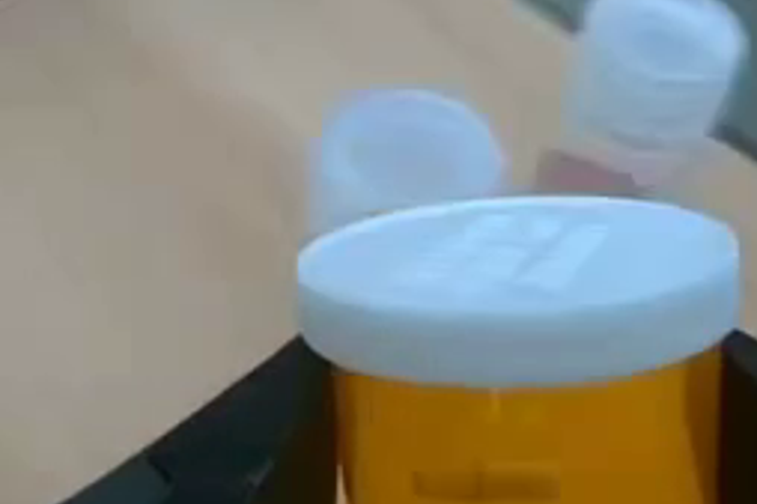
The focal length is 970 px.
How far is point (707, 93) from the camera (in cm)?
17.9
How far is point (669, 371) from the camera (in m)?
0.09
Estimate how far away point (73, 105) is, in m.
0.24
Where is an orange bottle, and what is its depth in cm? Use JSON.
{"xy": [514, 442], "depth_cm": 8.3}
